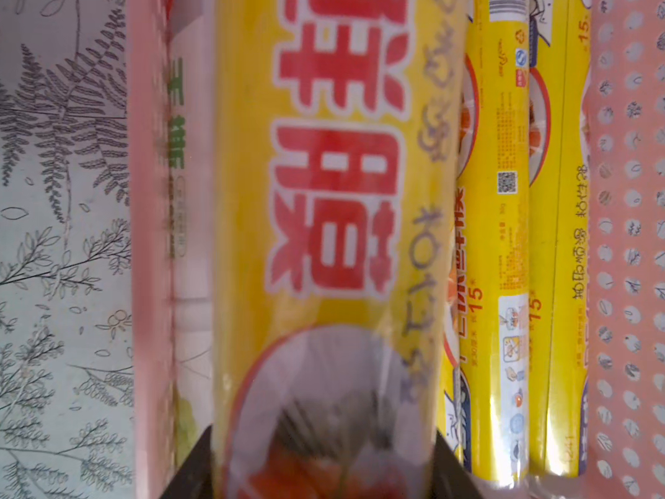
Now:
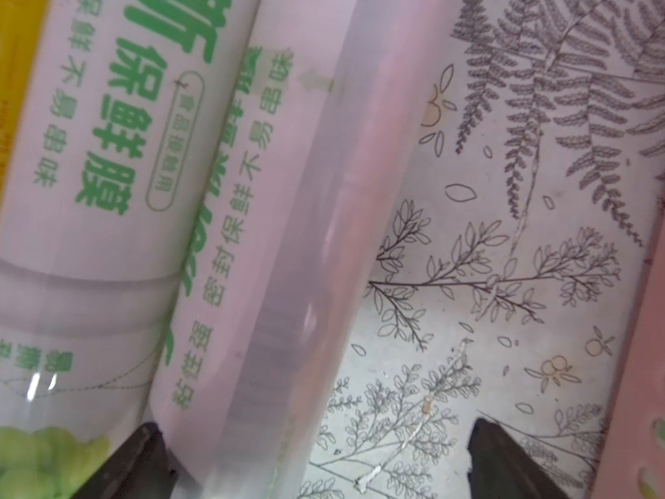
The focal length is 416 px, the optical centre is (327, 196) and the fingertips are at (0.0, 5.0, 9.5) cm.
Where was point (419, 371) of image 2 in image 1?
[11, 348]
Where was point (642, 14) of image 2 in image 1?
[121, 76]
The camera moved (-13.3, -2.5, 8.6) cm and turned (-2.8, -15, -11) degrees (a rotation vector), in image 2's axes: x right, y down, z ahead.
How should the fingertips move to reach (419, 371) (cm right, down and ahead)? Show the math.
Match in image 1: (11, 348)
Lens distortion: small
Without the rotation = (11, 348) rotated by (2.8, 15, 11) degrees = (143, 262)
Parallax in x = 143 - 419 = -276 px
Pixels from centre = 143 - 327 = -184 px
Depth = (focal length × move right - pixels from centre × move ahead) / parallax = (416 × (-13.3) - (-184) × 8.6) / (-276) = (-5532.8 - (-1582.4)) / (-276) = -3950.4 / (-276) = 14.3 cm
Right of the camera ≈ 3.1 cm
Down from the camera ≈ 5.6 cm
From the fingertips = (right, down, depth) - fingertips = (3.1, 5.6, 14.3) - (0.0, 5.0, 9.5) = (3.1, 0.6, 4.8) cm
Would the fingertips close on that exact spot? no
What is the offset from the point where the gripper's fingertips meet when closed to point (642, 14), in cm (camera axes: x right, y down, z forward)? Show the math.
Match in image 1: (121, 76)
Lens distortion: small
Without the rotation = (121, 76) rotated by (2.8, 15, 11) degrees = (267, 39)
Parallax in x = 267 - 642 = -375 px
Pixels from centre = 267 - 327 = -60 px
Depth = (focal length × move right - pixels from centre × move ahead) / parallax = (416 × (-13.3) - (-60) × 8.6) / (-375) = (-5532.8 - (-516)) / (-375) = -5016.8 / (-375) = 13.4 cm
Right of the camera ≈ 10.2 cm
Down from the camera ≈ -5.5 cm
From the fingertips = (right, down, depth) - fingertips = (10.2, -5.5, 13.4) - (0.0, 5.0, 9.5) = (10.2, -10.5, 3.9) cm
Would the fingertips close on that exact spot? no
